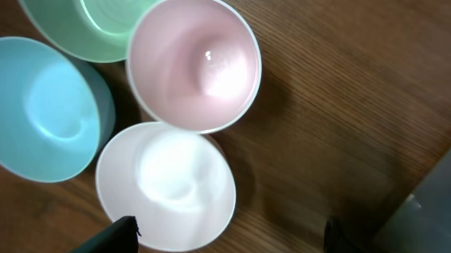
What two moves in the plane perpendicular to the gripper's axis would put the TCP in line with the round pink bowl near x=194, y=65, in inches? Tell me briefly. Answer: Shift 1.3 inches to the left and 1.2 inches up.
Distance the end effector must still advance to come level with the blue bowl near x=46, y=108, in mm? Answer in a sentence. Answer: In the pointing direction, the distance still to close between the jaws and the blue bowl near x=46, y=108 is 169 millimetres.
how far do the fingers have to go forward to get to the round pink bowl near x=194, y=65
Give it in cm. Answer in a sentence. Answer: The remaining forward travel before the fingers are even with the round pink bowl near x=194, y=65 is 15.9 centimetres.
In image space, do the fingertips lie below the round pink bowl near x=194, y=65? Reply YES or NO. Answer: YES.
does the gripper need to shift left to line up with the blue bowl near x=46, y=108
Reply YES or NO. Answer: YES.
